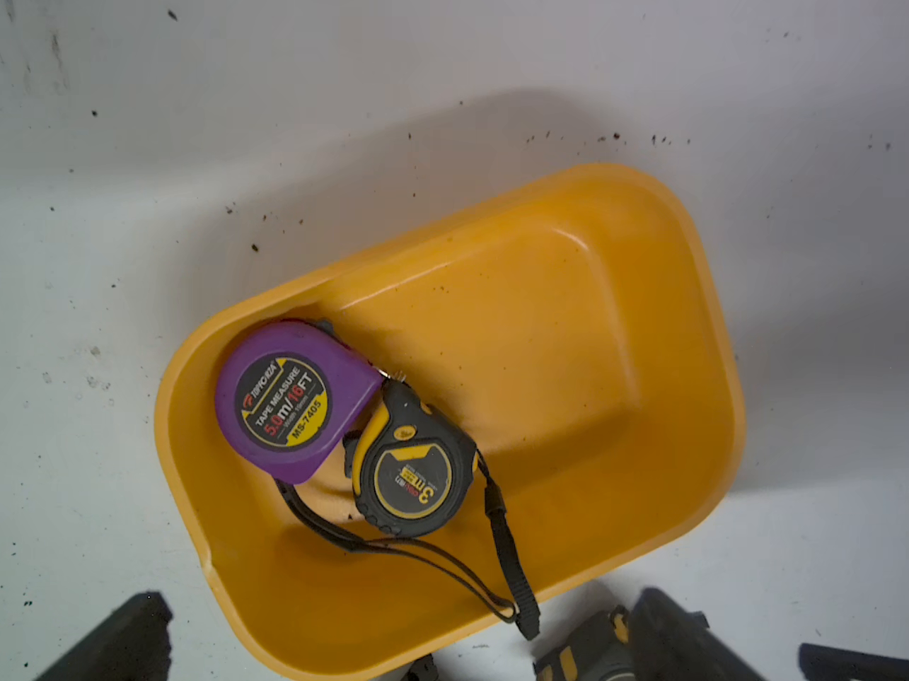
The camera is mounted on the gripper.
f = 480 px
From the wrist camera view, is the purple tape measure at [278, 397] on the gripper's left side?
Yes.
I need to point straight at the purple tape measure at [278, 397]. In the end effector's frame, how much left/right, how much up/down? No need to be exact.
6 cm left, then 3 cm down.
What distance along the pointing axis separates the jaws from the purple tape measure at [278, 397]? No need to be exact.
13 cm.
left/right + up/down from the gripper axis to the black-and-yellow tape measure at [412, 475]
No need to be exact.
1 cm right, then 7 cm down.
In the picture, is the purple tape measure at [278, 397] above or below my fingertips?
Above.
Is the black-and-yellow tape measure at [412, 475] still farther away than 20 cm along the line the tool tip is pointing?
No.
